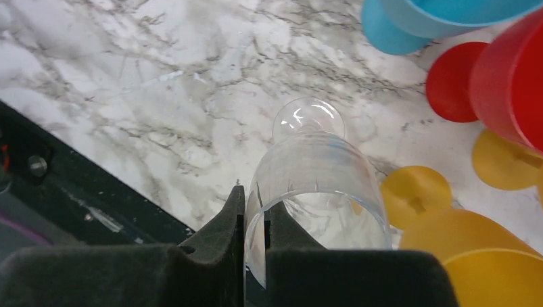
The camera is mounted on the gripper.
(1) The spot at pixel x=77, y=180 is how far from the spot at pixel x=97, y=193?
a: 4 cm b: 6 cm
Solution: a: 4 cm
(2) How far from the camera would you say the spot at pixel x=491, y=158 is?
a: 29 cm b: 43 cm
Solution: a: 29 cm
(3) When you look at this picture and think about how far things are from the camera, which would you say is nearer, the spot at pixel x=127, y=87 or the spot at pixel x=287, y=15?
a: the spot at pixel x=127, y=87 b: the spot at pixel x=287, y=15
Solution: b: the spot at pixel x=287, y=15
(4) In this image, is the spot at pixel x=97, y=193 over 80 cm away from the camera?
a: Yes b: No
Solution: b: No
(5) Where along the depth axis is the spot at pixel x=77, y=180, counting from the camera?
a: 301 cm b: 154 cm c: 41 cm d: 79 cm
Solution: c: 41 cm
(6) Tell me the distance between the spot at pixel x=491, y=158 and the spot at pixel x=127, y=87.
a: 80 cm b: 21 cm c: 41 cm d: 11 cm
Solution: c: 41 cm
(7) If I'm looking through this camera, how far away is the spot at pixel x=229, y=13?
a: 31 cm b: 20 cm c: 73 cm d: 48 cm
Solution: a: 31 cm
